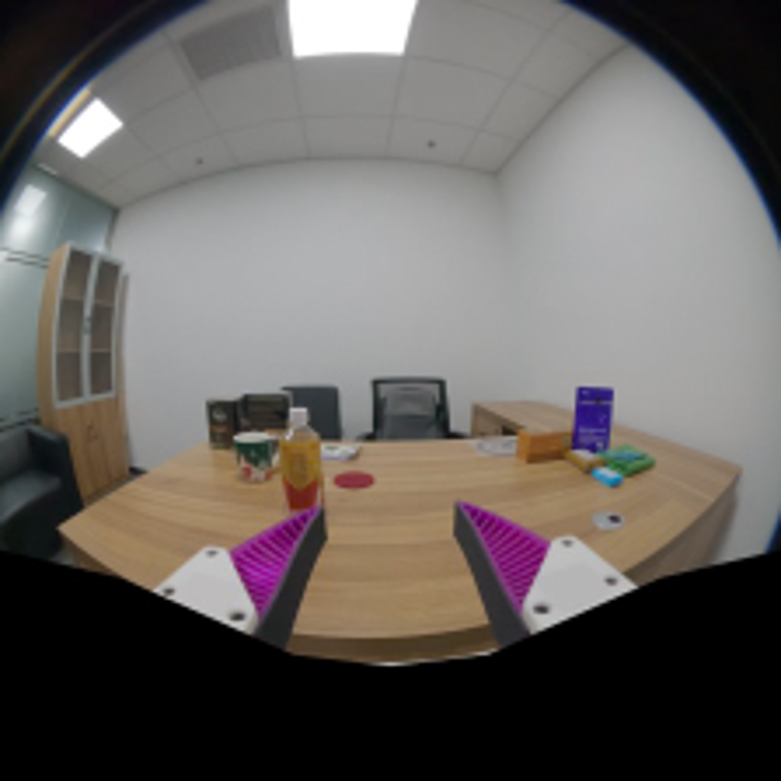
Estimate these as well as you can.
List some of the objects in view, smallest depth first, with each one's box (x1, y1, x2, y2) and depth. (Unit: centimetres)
plastic drink bottle: [279, 408, 324, 513]; 44.5 cm
blue small packet: [593, 467, 624, 488]; 50.9 cm
green packet: [600, 446, 655, 478]; 57.1 cm
green paper cup: [234, 432, 275, 481]; 57.4 cm
red round coaster: [335, 471, 373, 488]; 63.8 cm
orange box: [516, 429, 572, 464]; 71.2 cm
purple package: [572, 387, 614, 453]; 71.8 cm
black box: [206, 397, 241, 450]; 76.2 cm
black box: [241, 390, 289, 432]; 76.6 cm
black office chair: [359, 377, 467, 439]; 153.9 cm
black office chair: [282, 384, 342, 439]; 171.3 cm

